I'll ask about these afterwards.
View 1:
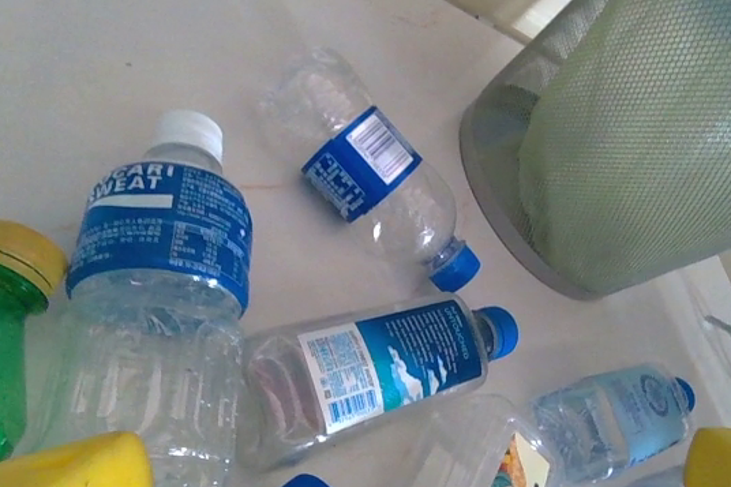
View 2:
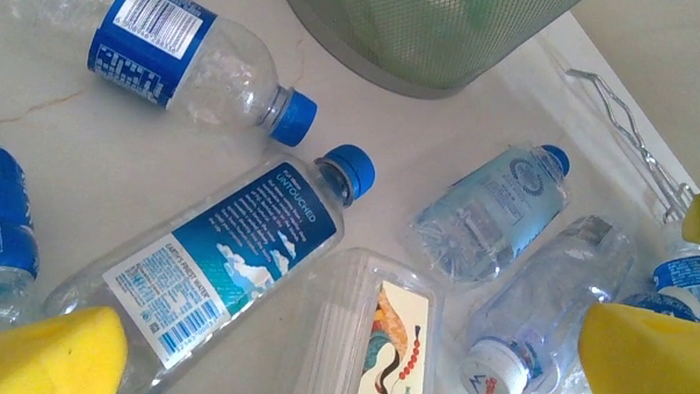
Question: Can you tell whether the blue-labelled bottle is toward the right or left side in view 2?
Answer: right

